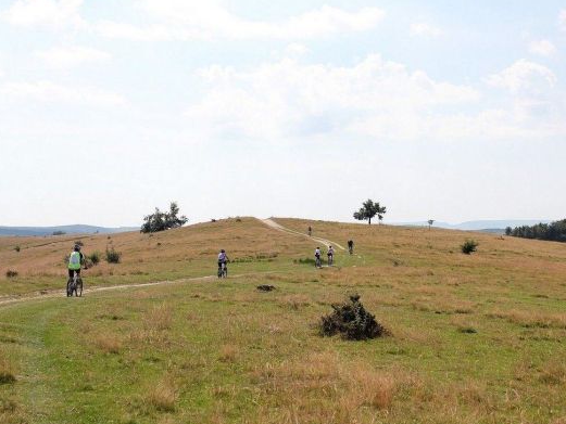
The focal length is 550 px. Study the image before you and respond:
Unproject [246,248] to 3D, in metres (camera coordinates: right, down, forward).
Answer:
(-4.79, 4.84, 72.67)

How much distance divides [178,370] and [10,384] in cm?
393

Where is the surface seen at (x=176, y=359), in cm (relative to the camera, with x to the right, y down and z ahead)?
(-304, 423, 1607)

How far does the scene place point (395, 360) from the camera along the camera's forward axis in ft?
57.0

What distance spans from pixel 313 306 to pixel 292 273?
728 inches

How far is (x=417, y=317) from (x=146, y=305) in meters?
13.2

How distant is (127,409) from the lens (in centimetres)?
1140

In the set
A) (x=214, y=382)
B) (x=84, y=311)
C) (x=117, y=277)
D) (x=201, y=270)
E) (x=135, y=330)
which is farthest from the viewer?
(x=201, y=270)

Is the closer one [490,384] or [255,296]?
[490,384]

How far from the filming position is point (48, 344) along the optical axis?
693 inches

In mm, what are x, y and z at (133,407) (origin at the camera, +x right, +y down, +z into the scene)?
(-3059, 4004, 11545)

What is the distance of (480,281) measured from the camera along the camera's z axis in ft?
150

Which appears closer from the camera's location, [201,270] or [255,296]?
[255,296]

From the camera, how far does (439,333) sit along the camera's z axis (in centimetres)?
2233

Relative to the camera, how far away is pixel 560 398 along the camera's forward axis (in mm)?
13112

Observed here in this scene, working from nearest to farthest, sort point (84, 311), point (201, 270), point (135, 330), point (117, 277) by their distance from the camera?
point (135, 330) < point (84, 311) < point (117, 277) < point (201, 270)

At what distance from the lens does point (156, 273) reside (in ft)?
155

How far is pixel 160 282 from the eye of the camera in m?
41.7

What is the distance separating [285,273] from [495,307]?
2045 centimetres

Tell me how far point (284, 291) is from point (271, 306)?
6735 millimetres

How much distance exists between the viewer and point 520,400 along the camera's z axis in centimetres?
1275

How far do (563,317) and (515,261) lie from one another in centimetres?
4217
